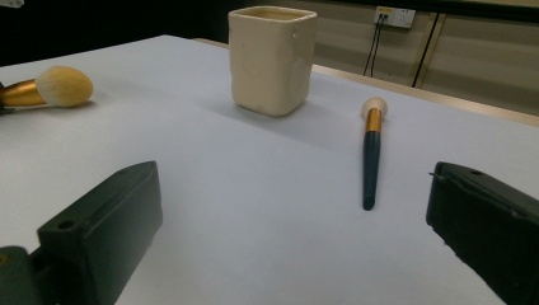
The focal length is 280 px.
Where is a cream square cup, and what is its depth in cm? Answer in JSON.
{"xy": [273, 60], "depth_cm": 28.5}
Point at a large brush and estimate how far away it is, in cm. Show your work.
Position in the image: (60, 85)
Edge pixels: (47, 70), (47, 104)
Size in pixels = 104 - 70 = 34 px
True size ≈ 4.0 cm
Depth = focal length × true size / size in pixels = 280 × 4.0 / 34 = 32.9 cm
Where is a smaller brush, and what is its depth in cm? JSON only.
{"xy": [371, 158], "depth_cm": 25.1}
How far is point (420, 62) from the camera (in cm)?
134.0
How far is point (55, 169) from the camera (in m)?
0.243
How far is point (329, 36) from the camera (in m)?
1.500
